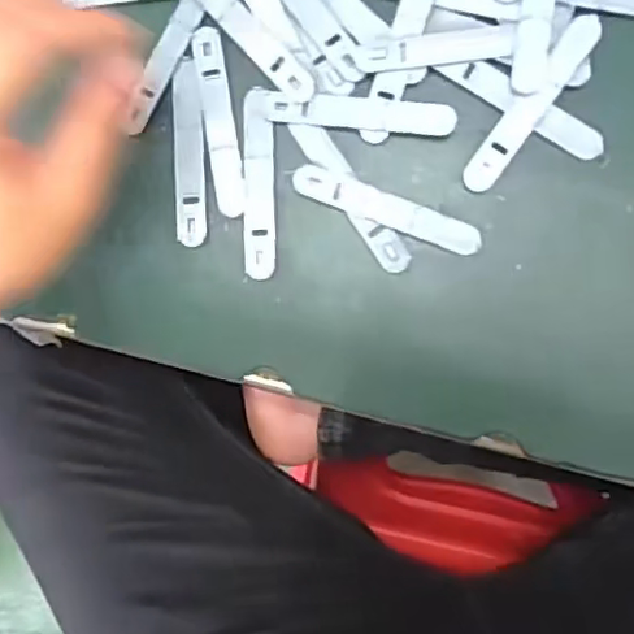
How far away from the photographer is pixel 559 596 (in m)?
0.493

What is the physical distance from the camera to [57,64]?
0.929 feet

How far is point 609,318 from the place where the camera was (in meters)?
0.360

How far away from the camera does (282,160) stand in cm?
37.4

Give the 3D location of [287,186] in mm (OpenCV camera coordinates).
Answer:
(-15, -65, 374)

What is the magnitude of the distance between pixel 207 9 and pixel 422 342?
0.654 feet

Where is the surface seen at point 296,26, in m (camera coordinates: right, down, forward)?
(-0.010, -0.144, 0.367)

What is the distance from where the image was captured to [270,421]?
59.3cm

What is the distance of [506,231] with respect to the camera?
0.366 metres

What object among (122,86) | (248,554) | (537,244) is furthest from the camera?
(248,554)

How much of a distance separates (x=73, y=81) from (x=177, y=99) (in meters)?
0.096

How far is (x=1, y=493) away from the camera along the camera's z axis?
1.779ft

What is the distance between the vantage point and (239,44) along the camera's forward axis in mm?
372

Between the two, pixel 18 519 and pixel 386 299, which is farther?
pixel 18 519

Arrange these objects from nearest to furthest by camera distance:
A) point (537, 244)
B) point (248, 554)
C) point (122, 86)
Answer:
point (122, 86)
point (537, 244)
point (248, 554)

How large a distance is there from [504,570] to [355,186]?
293mm

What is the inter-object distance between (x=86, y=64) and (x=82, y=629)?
402 mm

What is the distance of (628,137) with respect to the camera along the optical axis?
0.360m

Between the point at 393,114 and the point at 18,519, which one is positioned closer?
the point at 393,114

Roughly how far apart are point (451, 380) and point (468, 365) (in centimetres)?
1.1

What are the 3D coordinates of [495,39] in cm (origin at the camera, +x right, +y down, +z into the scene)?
(8.5, -13.2, 35.7)

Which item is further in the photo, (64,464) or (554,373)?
(64,464)

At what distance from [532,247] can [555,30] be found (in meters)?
0.102
